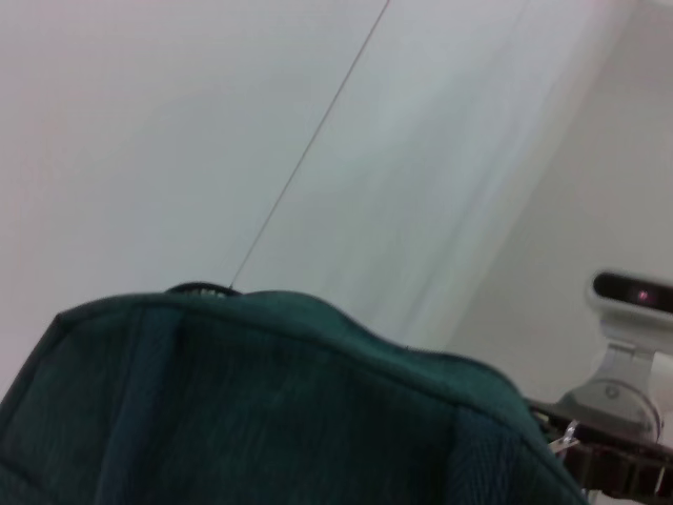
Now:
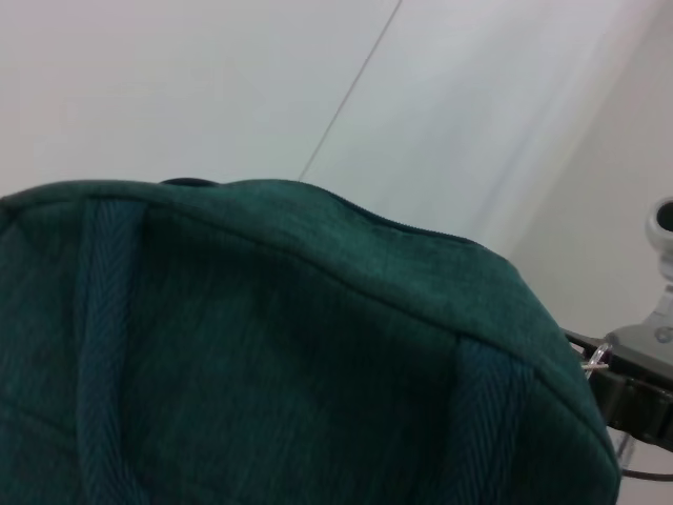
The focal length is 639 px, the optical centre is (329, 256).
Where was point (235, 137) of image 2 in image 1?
[194, 199]
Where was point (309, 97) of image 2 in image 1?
[265, 158]
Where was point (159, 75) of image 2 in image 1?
[120, 147]
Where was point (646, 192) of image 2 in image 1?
[598, 231]
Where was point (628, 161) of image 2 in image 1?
[580, 202]
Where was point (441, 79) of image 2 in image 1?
[392, 135]
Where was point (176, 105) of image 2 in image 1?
[136, 173]
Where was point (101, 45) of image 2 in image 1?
[64, 124]
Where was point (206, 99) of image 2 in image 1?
[165, 166]
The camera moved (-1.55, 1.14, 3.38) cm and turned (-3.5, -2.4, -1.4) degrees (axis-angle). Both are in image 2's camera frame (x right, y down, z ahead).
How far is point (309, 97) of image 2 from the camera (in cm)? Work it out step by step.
In image 1: (265, 158)
Lens distortion: small
With the camera's turn undone = (265, 158) rotated by (3.5, 2.4, 1.4) degrees = (294, 117)
Disparity in y = 117 − 97 = 20 px
Pixels from centre = 117 − 256 = -139 px
Depth = (focal length × move down − pixels from centre × move ahead) ÷ disparity = (639 × 1.14 − (-139) × 3.38) ÷ 20 = (728.46 − (-469.82)) ÷ 20 = 1198.28 ÷ 20 = 59.9 cm
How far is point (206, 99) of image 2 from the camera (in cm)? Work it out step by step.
In image 1: (165, 166)
Lens distortion: small
With the camera's turn undone = (165, 166) rotated by (3.5, 2.4, 1.4) degrees = (194, 123)
Disparity in y = 123 − 99 = 24 px
Pixels from centre = 123 − 256 = -133 px
Depth = (focal length × move down − pixels from centre × move ahead) ÷ disparity = (639 × 1.14 − (-133) × 3.38) ÷ 24 = (728.46 − (-449.54)) ÷ 24 = 1178 ÷ 24 = 49.1 cm
